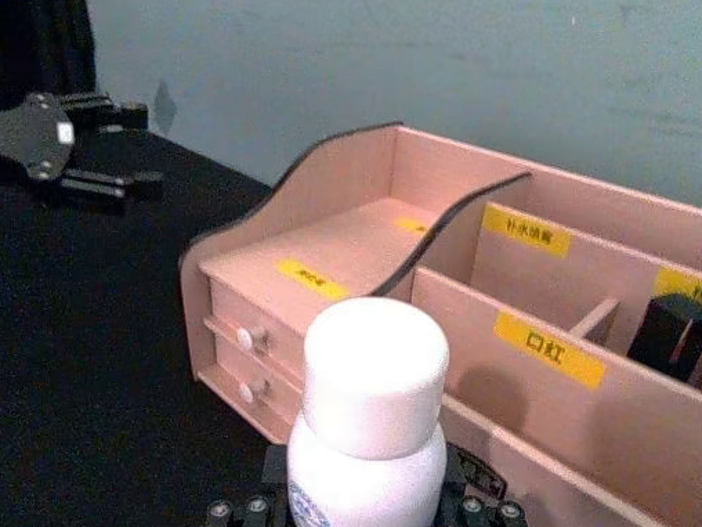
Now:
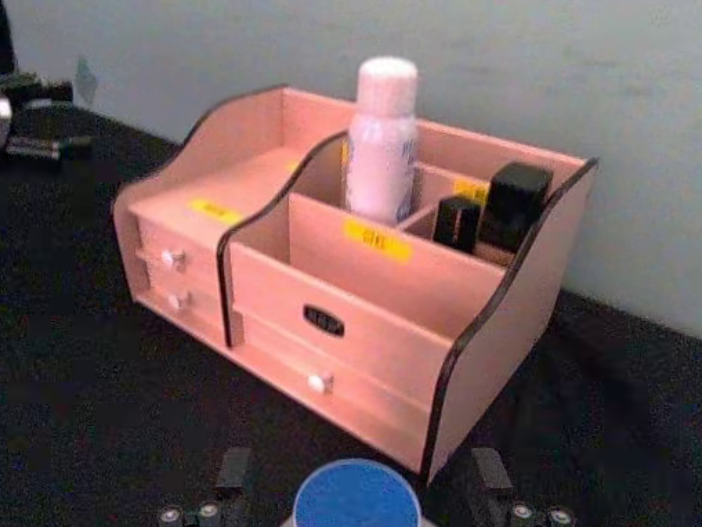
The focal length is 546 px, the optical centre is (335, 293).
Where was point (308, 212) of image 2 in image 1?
[443, 295]
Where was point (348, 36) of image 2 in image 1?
[480, 68]
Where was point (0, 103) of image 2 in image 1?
[62, 127]
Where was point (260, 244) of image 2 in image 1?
hidden
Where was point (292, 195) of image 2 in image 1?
[420, 270]
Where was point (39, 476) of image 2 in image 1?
out of view
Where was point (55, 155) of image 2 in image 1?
[119, 193]
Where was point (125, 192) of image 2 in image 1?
[197, 245]
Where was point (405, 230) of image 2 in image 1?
[589, 337]
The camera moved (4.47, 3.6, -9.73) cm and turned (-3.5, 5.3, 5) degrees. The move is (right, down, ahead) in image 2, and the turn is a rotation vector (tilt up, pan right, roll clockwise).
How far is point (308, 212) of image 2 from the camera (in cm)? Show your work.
In image 1: (443, 295)
Lens distortion: small
Without the rotation = (443, 295) rotated by (3.5, -5.3, -5) degrees = (390, 255)
Shift in x = 390 − 308 = 82 px
Pixels from centre = 390 − 335 = 55 px
Depth = (focal length × move right − pixels from centre × move ahead) ÷ shift = (546 × 4.47 − 55 × (-9.73)) ÷ 82 = (2440.62 − (-535.15)) ÷ 82 = 2975.77 ÷ 82 = 36.3 cm
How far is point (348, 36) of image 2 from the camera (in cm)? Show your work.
In image 1: (480, 68)
Lens distortion: small
Without the rotation = (480, 68) rotated by (3.5, -5.3, -5) degrees = (409, 23)
Shift in x = 409 − 348 = 61 px
Pixels from centre = 409 − 335 = 74 px
Depth = (focal length × move right − pixels from centre × move ahead) ÷ shift = (546 × 4.47 − 74 × (-9.73)) ÷ 61 = (2440.62 − (-720.02)) ÷ 61 = 3160.64 ÷ 61 = 51.8 cm
